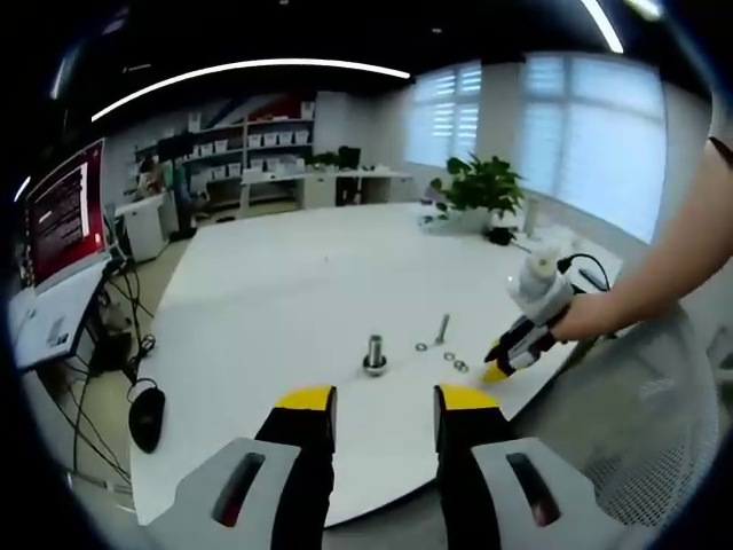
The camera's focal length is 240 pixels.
1. How far does the washers at pixel (446, 356) lie from the point of view of this shot?
approximately 15.1 inches
2. Work out how far the spot at (562, 195) is from the camera's viewpoint.
approximately 72.9 inches
3. How far off is the thick stud at pixel (376, 352) from the washers at pixel (446, 356)?
approximately 5.2 inches
4. Camera-to-thick stud at pixel (376, 352) range?
approximately 12.9 inches
5. Please report the distance between the lens and the spot at (412, 370).
approximately 14.0 inches
6. Need the closer of the spot at (330, 395) and the spot at (529, 179) to the camera.
the spot at (330, 395)
